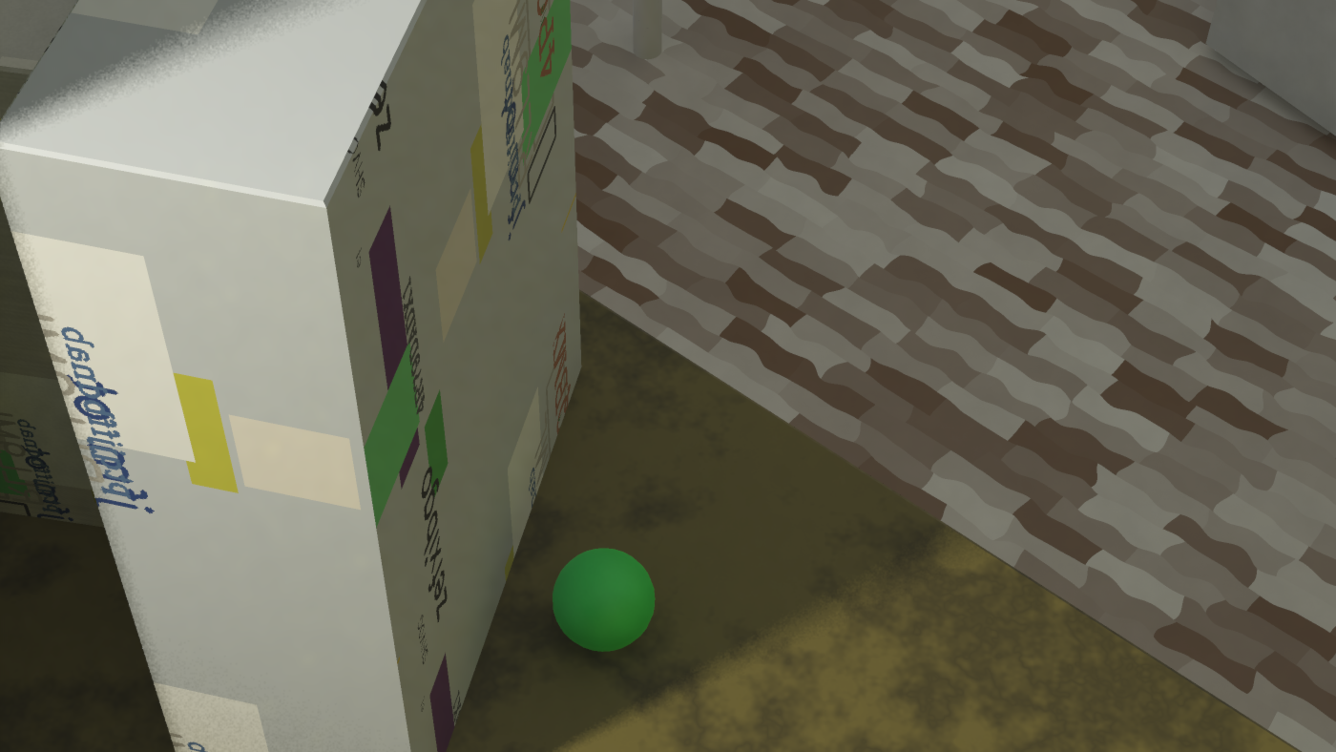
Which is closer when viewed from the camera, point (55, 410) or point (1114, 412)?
point (55, 410)

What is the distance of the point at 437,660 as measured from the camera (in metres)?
0.54

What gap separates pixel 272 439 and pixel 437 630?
0.342ft

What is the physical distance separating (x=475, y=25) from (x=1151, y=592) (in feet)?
4.38

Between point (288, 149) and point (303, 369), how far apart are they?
0.05m

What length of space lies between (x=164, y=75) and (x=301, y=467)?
0.287 feet

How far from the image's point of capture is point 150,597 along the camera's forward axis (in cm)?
50.2

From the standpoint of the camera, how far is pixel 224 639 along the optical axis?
0.51 meters

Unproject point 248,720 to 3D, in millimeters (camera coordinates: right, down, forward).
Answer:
(-103, 85, 535)

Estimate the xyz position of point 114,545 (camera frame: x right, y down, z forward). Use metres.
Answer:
(-0.124, 0.038, 0.488)

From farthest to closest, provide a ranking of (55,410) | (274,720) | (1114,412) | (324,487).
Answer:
1. (1114,412)
2. (55,410)
3. (274,720)
4. (324,487)

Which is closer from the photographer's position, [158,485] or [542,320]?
[158,485]

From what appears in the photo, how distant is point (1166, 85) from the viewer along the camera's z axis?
2086 mm

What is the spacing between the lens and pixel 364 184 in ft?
1.33

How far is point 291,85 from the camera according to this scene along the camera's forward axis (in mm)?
405

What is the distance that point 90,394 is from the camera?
0.45 m

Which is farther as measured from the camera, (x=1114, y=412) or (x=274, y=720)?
(x=1114, y=412)

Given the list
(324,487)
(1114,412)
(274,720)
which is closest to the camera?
(324,487)

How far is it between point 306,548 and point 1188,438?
1429 mm

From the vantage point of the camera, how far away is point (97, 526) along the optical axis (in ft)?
2.01

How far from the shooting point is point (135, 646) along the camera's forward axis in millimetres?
587

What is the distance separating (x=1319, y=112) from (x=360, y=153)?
1775 mm

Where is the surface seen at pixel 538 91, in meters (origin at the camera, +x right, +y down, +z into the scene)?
(-0.031, -0.069, 0.529)
